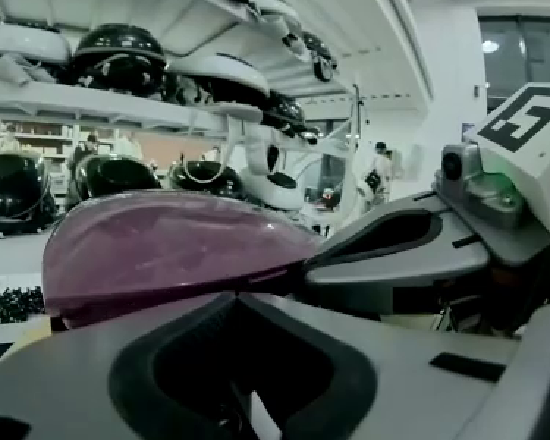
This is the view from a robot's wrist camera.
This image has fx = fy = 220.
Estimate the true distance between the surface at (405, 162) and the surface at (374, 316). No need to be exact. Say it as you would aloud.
Fifteen feet

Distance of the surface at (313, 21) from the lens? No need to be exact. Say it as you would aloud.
Six feet

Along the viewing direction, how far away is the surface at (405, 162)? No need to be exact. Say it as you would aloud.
Thirteen feet

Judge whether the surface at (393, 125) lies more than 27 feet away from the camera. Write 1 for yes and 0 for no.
0

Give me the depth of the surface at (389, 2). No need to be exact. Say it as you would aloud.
Four feet

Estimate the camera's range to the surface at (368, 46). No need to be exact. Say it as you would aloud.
Seven feet

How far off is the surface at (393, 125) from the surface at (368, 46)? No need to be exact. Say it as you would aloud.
Seven feet

